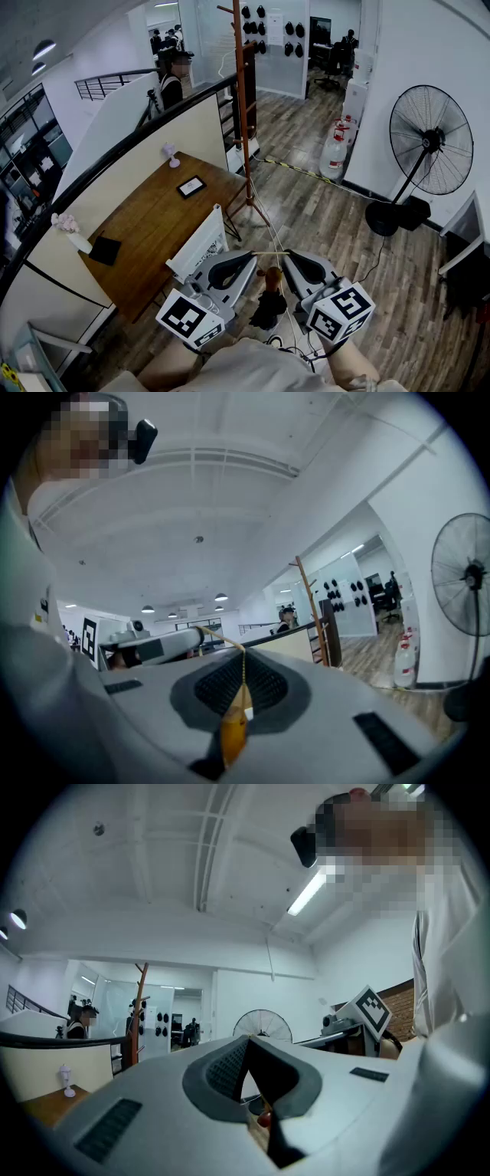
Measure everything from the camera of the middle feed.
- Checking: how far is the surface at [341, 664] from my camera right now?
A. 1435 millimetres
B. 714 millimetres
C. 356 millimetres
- A. 1435 millimetres
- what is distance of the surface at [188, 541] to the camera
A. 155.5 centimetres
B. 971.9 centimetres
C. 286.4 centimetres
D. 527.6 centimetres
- C. 286.4 centimetres
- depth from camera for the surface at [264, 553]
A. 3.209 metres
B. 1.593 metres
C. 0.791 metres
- A. 3.209 metres
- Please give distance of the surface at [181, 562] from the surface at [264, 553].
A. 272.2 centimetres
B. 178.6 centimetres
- A. 272.2 centimetres
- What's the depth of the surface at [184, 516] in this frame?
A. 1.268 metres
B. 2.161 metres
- B. 2.161 metres
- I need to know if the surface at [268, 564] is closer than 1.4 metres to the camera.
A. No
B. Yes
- A. No
